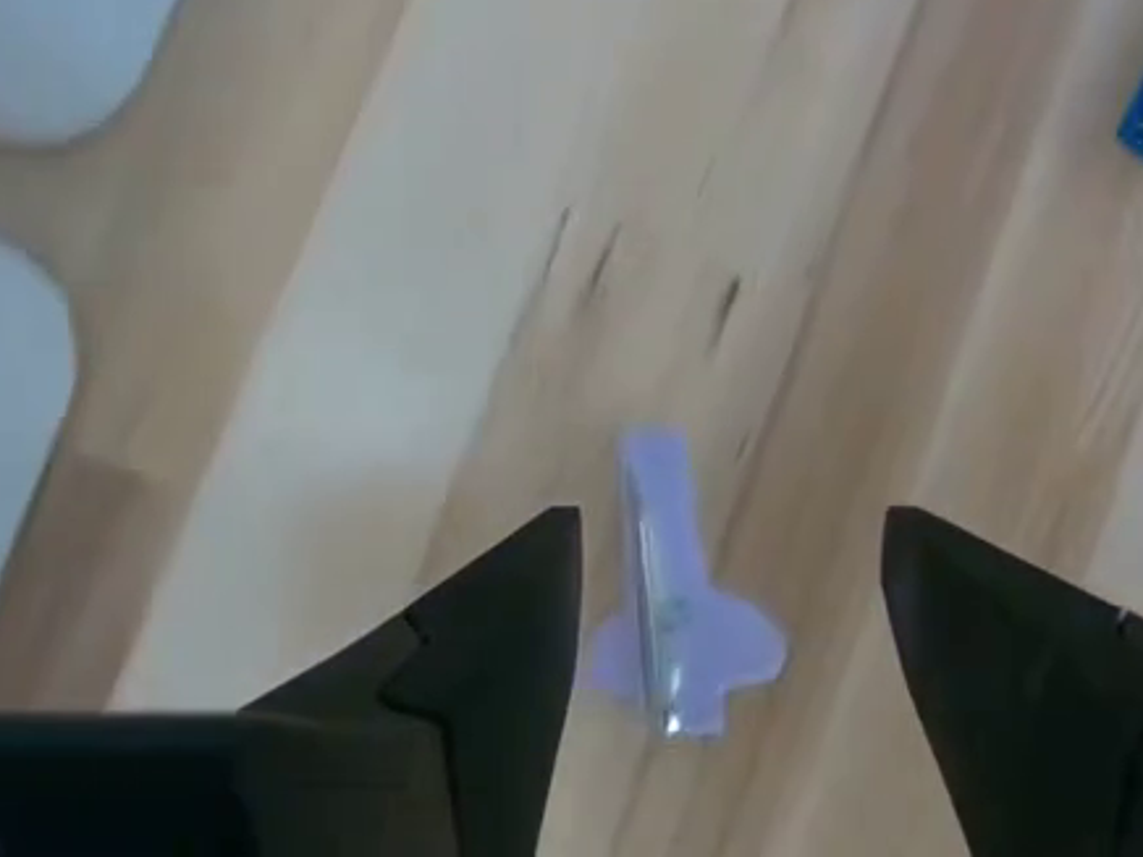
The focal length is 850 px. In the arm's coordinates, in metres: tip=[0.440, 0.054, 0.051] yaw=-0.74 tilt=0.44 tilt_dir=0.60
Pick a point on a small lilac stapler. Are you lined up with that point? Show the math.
Small lilac stapler: at (688, 646)
Where the gripper would land: (681, 513)
Offset right in the image ≈ 0.002 m
Offset up in the image ≈ -0.026 m
Image right, in the arm's axes = (cos(yaw), sin(yaw)) = (cos(-0.74), sin(-0.74)) = (0.738, -0.674)
Image up, in the arm's axes = (-sin(yaw), cos(yaw)) = (0.674, 0.738)
Move = offset right × image right + offset up × image up = 0.002 × (0.738, -0.674) + (-0.026) × (0.674, 0.738) = (-0.016, -0.021) m
Goal = tip + move = (0.440, 0.054) + (-0.016, -0.021) = (0.424, 0.033) m
Length of the move = √((-0.016)² + (-0.021)²) = 0.026 m
Lined up (within 0.02 m)? 0.026 ≥ 0.02, so no
